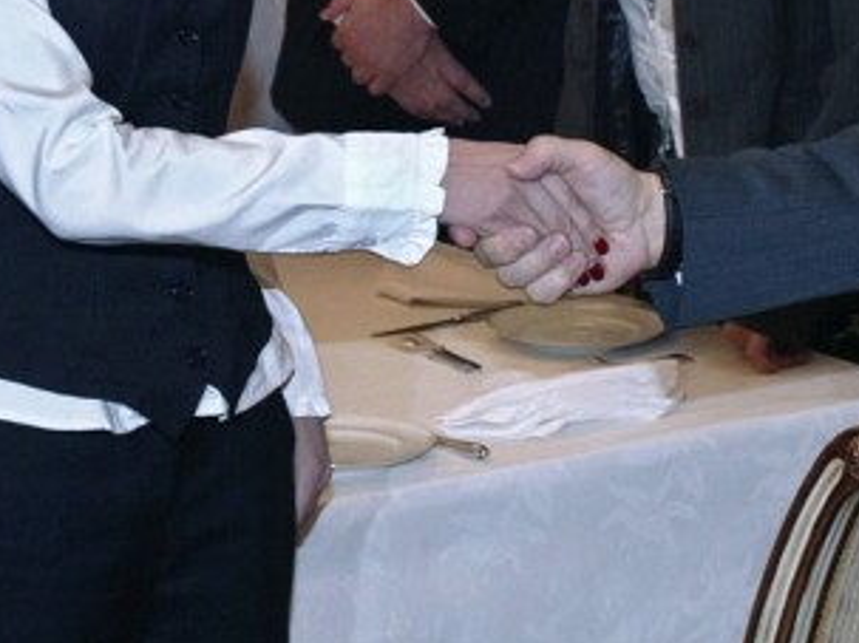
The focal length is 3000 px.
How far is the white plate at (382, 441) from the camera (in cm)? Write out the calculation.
Edge pixels: (328, 444), (437, 444)
Actual size ≈ 9.7 cm
Apparent size = 437 − 328 = 109 px
Depth = focal length × actual size ÷ apparent size = 3000 × 9.7 ÷ 109 = 267.0 cm
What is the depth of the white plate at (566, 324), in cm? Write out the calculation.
Edge pixels: (490, 328), (665, 328)
Actual size ≈ 17.9 cm
Apparent size = 665 − 490 = 175 px
Depth = focal length × actual size ÷ apparent size = 3000 × 17.9 ÷ 175 = 306.9 cm
